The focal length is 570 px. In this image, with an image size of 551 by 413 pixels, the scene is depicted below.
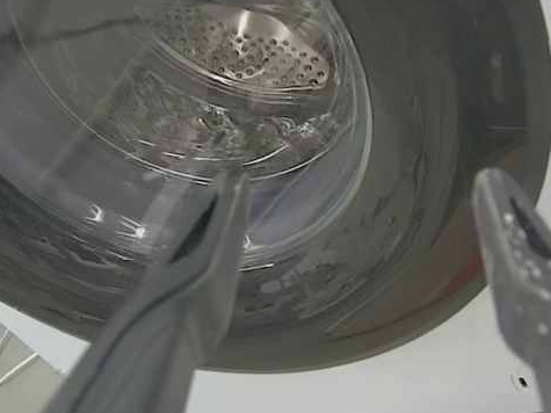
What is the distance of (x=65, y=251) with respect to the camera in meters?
0.500

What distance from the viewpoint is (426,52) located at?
0.287 metres

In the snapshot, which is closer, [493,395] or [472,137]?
[472,137]

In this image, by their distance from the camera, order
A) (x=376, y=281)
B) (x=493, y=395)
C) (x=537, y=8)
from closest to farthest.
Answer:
(x=537, y=8) → (x=376, y=281) → (x=493, y=395)

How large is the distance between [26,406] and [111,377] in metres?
1.216

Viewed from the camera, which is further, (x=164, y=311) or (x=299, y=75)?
(x=299, y=75)

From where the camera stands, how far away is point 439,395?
1.939ft

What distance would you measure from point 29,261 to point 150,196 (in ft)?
0.354

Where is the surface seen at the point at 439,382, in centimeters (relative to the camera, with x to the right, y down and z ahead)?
(16.4, 17.6, 57.3)

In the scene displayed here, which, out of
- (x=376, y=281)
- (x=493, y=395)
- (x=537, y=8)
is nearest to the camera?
(x=537, y=8)

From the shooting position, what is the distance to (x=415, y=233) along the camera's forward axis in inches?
14.79

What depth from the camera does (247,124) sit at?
481 millimetres

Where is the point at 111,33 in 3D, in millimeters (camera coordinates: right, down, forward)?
(-123, -132, 444)

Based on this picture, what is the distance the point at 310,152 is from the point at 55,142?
0.207m

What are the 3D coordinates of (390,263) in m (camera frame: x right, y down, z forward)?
(0.081, 0.041, 0.402)

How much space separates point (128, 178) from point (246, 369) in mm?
194

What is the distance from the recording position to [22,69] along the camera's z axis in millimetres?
459

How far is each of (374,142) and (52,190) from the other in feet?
0.900

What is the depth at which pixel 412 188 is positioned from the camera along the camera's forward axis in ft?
1.170

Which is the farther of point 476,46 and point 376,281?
point 376,281

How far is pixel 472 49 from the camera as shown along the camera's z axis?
0.888 ft

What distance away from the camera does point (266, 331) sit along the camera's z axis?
482 mm

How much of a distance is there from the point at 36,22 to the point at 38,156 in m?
0.106
